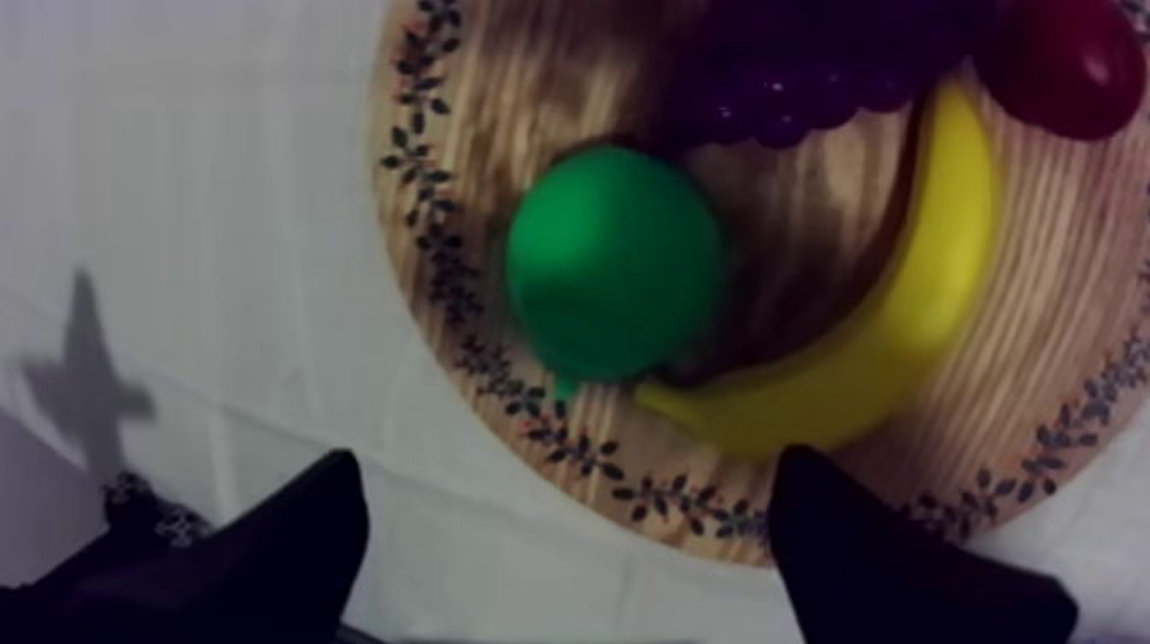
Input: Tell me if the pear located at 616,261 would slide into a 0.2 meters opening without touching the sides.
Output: Yes
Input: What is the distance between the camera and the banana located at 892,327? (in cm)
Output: Somewhere near 17.8 centimeters.
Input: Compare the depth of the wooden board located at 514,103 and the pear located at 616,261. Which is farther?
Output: The wooden board, by depth.
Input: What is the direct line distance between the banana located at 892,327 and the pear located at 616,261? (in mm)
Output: Roughly 82 millimeters.
